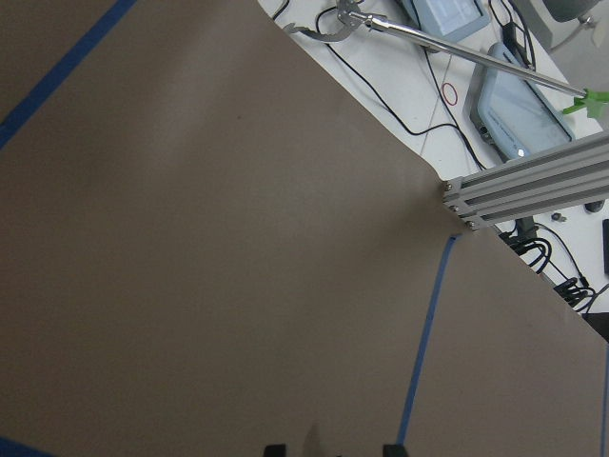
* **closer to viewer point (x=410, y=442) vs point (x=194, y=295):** point (x=194, y=295)
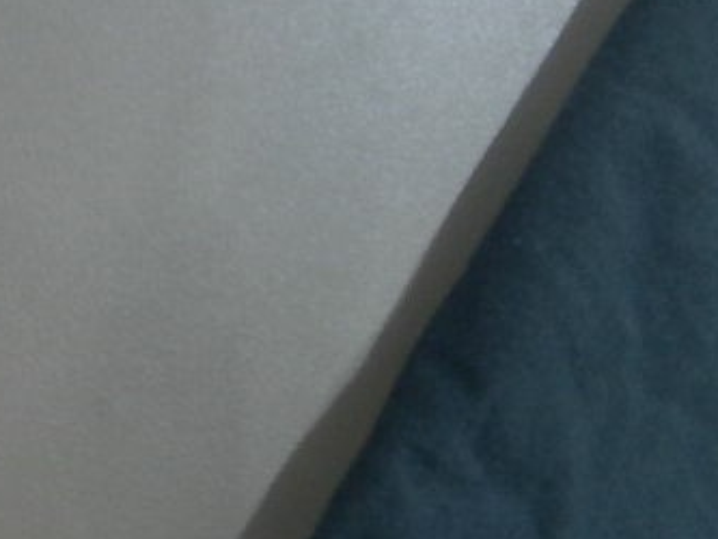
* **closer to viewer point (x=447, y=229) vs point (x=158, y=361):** point (x=158, y=361)
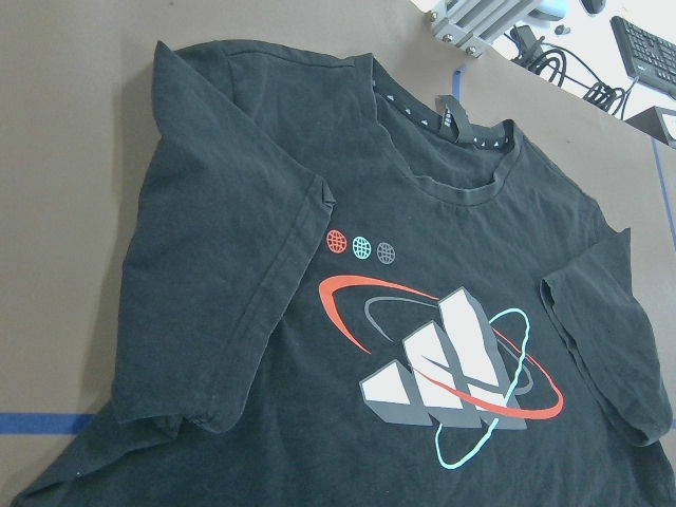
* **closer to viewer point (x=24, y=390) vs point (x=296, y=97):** point (x=24, y=390)
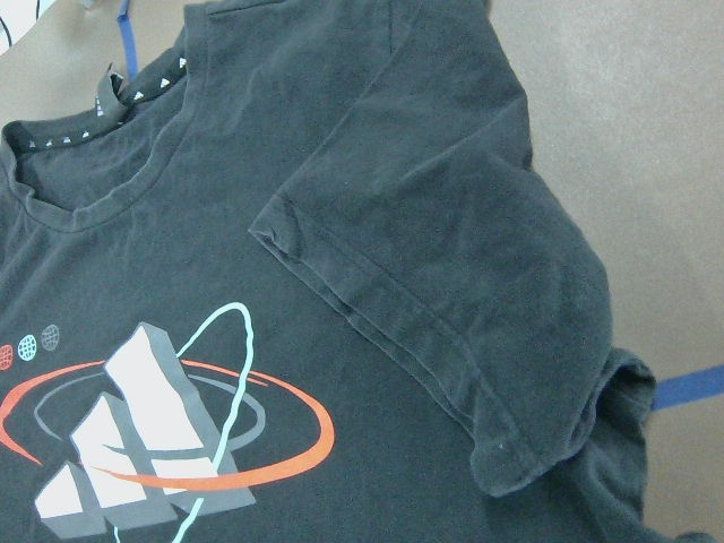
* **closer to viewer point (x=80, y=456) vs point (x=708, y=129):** point (x=708, y=129)
